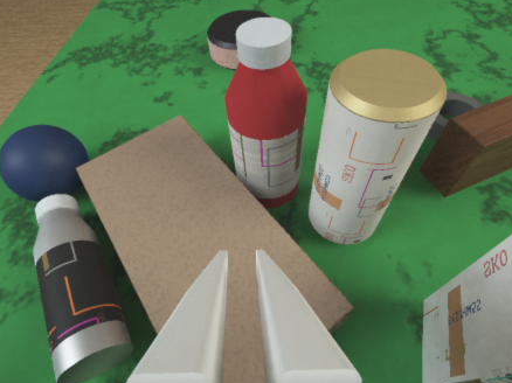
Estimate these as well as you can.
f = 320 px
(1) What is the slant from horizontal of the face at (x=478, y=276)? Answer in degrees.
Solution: roughly 90°
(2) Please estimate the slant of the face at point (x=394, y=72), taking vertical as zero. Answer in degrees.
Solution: roughly 90°
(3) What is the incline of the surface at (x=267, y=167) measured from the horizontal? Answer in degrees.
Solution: roughly 90°
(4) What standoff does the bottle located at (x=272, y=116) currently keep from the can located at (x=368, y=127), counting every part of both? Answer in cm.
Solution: roughly 1.5cm
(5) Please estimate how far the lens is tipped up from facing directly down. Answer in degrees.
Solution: roughly 34°
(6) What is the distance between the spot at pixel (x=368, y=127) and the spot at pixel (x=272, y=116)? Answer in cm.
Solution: roughly 6.0cm
